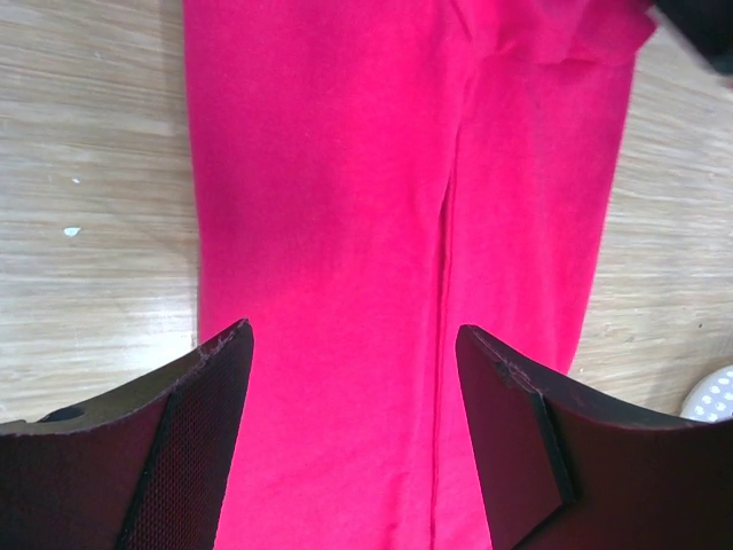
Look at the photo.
Question: How far does the camera sit from point (261, 240)?
Answer: 7.2 in.

Question: How far does the camera sit from point (545, 346)?
Answer: 10.9 in.

Question: How far does the camera sit from point (685, 395)?
Answer: 15.9 in.

